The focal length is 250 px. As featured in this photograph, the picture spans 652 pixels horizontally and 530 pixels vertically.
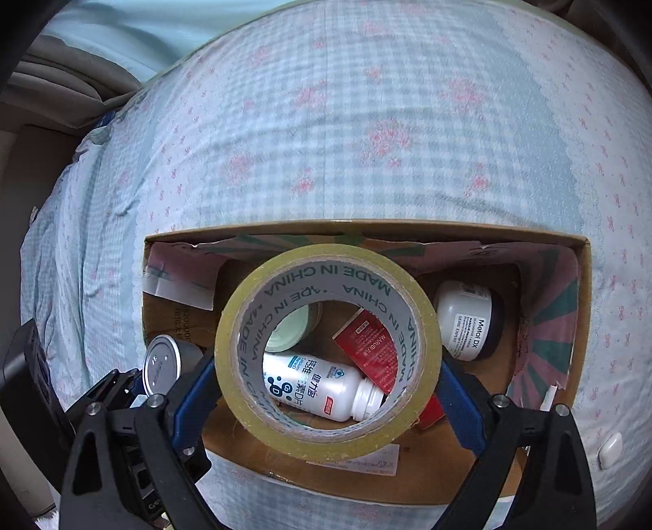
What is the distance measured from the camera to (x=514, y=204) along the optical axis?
0.527 ft

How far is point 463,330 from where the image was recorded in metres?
0.13

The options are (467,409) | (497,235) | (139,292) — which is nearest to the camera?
(467,409)

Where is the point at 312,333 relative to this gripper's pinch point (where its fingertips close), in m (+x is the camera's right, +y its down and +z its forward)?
(-0.013, 0.011, 0.090)

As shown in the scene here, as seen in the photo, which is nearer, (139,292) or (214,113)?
(214,113)

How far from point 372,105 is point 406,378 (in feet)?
0.78

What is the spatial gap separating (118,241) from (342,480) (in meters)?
0.51

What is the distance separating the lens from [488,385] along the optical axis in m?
0.17

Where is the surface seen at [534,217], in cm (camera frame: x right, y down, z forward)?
(17.9, -5.4, 15.4)

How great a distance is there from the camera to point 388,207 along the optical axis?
0.20 metres

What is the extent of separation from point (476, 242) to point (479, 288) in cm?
5.0

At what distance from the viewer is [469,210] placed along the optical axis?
176mm

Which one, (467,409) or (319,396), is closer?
(467,409)

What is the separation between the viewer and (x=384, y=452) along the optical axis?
5.76 inches

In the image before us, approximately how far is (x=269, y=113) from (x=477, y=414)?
317mm

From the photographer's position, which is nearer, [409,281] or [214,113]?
[409,281]

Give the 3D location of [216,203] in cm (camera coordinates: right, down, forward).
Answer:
(-12.8, -8.9, 26.0)

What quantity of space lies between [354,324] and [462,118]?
0.21 metres

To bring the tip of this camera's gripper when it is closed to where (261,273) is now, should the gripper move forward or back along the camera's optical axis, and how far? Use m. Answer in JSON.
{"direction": "back", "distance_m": 0.023}

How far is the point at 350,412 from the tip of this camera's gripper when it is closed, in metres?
0.08

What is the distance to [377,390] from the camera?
17.0 centimetres

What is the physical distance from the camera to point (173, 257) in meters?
0.19

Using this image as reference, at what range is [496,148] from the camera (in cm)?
16.3

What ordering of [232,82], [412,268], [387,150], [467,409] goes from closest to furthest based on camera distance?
1. [467,409]
2. [412,268]
3. [387,150]
4. [232,82]

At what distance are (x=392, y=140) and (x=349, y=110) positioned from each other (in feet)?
0.19

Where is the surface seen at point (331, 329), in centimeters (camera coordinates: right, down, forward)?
(0.4, 4.3, 21.3)

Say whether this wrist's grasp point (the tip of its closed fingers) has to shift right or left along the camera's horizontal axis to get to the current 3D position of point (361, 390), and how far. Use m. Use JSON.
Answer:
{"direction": "right", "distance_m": 0.024}
